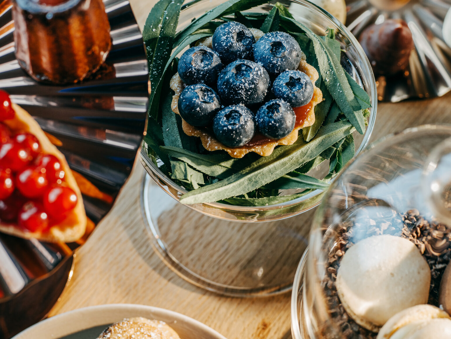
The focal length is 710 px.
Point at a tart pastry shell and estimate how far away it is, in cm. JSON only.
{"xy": [16, 125], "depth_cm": 30.4}
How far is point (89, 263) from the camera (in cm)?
44.8
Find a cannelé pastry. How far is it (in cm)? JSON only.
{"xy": [60, 19], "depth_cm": 28.7}
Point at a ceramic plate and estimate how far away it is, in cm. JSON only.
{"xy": [81, 329], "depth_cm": 41.3}
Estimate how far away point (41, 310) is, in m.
0.430
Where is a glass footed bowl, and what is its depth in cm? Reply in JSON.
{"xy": [348, 62], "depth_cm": 39.8}
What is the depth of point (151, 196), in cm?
46.4
